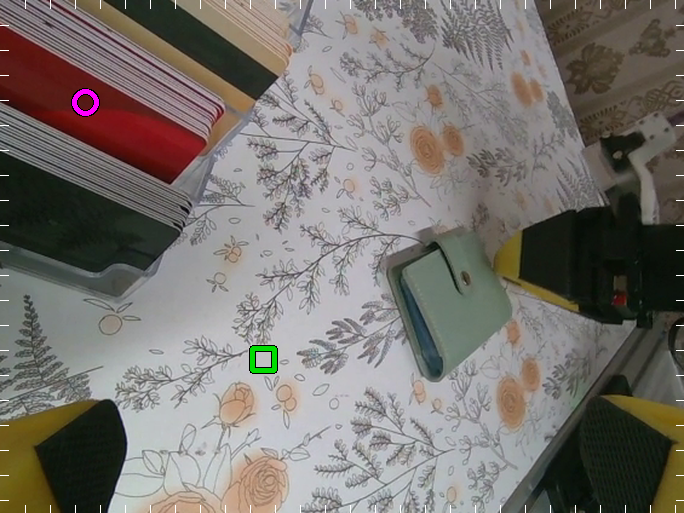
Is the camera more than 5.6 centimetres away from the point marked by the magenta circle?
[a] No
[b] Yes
[b] Yes
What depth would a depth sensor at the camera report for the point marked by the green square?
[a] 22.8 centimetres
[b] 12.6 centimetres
[a] 22.8 centimetres
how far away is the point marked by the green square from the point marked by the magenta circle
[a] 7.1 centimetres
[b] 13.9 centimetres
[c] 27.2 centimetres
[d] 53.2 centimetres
[b] 13.9 centimetres
